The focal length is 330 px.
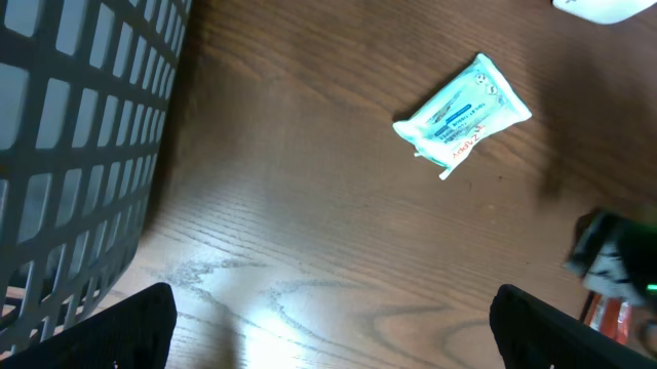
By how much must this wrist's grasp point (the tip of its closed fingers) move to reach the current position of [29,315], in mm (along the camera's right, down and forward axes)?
(-126, 21, 44)

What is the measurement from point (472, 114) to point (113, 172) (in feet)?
1.042

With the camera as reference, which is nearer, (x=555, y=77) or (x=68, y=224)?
(x=68, y=224)

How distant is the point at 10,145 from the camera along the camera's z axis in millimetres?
106

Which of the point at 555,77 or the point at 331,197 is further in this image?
the point at 555,77

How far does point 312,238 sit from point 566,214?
1.050 feet

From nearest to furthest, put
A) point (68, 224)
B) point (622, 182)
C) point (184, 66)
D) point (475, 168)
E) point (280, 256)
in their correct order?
point (68, 224) < point (184, 66) < point (280, 256) < point (475, 168) < point (622, 182)

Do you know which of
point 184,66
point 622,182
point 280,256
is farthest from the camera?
point 622,182

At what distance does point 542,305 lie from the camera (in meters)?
0.077

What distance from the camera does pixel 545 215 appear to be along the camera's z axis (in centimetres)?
40.9

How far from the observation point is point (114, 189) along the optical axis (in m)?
0.204

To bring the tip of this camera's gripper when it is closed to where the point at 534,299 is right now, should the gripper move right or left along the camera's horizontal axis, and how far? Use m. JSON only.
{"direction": "right", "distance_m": 0.050}

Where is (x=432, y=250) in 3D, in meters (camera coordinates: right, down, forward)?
(0.119, 0.076, 0.387)

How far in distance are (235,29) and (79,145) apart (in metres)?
0.220

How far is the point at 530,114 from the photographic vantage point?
0.352 metres

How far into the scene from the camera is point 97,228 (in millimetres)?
190

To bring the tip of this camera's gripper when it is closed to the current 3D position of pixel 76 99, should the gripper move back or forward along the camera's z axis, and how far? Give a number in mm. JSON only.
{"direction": "forward", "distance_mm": 42}

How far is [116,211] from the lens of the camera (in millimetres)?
219

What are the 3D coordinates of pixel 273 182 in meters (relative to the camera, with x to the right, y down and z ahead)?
(-0.059, -0.003, 0.345)

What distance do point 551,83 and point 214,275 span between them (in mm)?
440

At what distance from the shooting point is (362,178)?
0.362 m

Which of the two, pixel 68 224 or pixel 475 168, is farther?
pixel 475 168

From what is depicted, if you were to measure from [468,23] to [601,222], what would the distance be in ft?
0.785

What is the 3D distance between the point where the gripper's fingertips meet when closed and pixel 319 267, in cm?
27.6

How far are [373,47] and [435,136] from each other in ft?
0.373

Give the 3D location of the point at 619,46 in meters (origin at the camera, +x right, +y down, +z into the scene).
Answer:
(0.351, -0.169, 0.400)

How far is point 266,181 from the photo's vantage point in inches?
13.55
